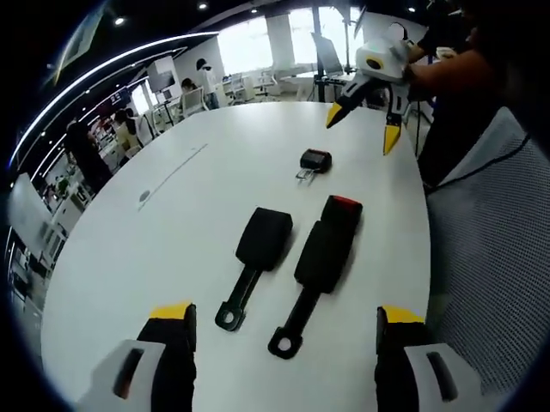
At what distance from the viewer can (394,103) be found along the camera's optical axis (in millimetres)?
199

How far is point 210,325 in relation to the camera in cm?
17.3

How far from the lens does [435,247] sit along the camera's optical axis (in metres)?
0.195

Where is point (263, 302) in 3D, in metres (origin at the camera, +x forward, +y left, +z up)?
(0.189, 0.022, -0.094)

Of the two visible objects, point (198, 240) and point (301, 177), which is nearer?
point (198, 240)

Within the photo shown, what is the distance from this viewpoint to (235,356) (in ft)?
0.493

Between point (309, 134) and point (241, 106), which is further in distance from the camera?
point (241, 106)

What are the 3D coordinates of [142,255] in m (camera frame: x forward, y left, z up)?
(0.237, 0.239, -0.062)

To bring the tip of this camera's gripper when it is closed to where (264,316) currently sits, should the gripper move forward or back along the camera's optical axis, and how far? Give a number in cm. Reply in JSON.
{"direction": "forward", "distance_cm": 6.3}

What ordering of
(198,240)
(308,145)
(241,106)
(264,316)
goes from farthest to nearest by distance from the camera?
(241,106) → (308,145) → (198,240) → (264,316)

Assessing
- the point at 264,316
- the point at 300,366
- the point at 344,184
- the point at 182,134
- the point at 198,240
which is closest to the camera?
the point at 300,366

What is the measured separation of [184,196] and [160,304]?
21.1 centimetres

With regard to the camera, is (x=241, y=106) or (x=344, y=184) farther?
(x=241, y=106)

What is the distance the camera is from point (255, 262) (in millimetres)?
205

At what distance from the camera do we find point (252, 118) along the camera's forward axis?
555 millimetres

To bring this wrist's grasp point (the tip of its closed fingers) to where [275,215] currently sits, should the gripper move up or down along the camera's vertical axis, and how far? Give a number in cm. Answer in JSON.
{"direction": "up", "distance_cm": 6.2}

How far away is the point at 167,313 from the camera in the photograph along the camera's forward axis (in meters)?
0.073

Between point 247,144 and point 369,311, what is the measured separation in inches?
16.76

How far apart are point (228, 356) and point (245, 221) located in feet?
0.608

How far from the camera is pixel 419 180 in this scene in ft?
0.927

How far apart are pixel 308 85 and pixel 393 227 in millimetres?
2281

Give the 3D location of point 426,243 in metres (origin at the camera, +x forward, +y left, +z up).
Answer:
(0.203, -0.209, -0.036)

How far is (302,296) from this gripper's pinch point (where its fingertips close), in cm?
7.9

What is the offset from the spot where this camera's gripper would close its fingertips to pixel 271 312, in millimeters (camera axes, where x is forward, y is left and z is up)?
(65, 17, -44)

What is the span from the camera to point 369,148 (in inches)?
14.28

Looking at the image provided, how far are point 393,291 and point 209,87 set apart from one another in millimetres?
3668

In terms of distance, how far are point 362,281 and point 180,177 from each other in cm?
41.9
